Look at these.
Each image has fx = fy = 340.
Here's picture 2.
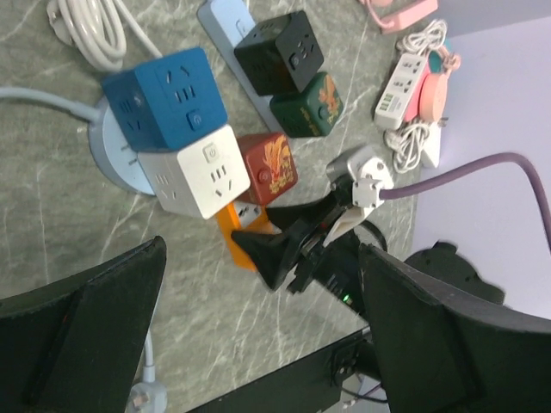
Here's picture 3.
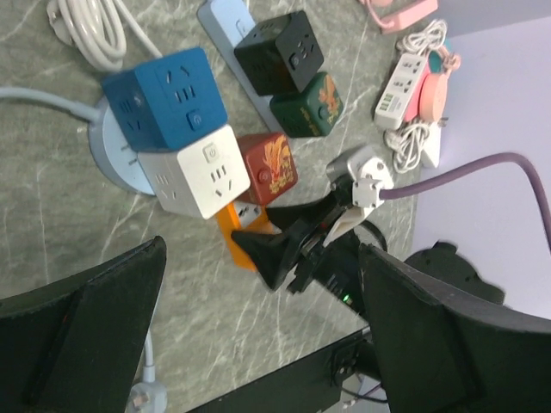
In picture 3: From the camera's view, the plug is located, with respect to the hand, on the left.
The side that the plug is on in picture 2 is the left.
